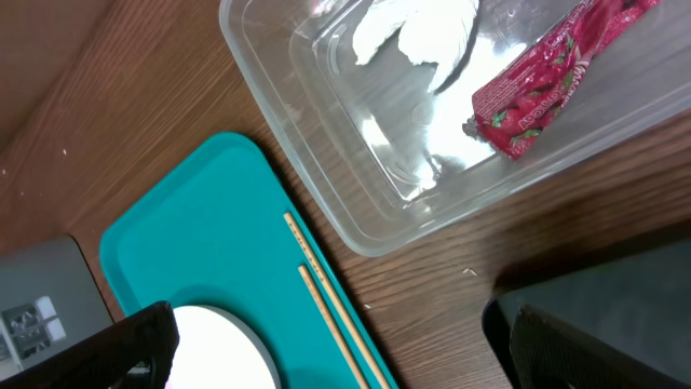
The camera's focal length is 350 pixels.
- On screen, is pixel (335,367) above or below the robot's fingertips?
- below
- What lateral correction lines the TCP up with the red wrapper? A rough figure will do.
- right 4in
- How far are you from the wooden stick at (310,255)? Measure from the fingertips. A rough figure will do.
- 9in
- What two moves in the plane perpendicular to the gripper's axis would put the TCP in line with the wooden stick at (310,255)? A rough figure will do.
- left 1in and down 5in
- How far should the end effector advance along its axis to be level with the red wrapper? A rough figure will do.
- 6in
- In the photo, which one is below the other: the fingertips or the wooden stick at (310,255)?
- the fingertips
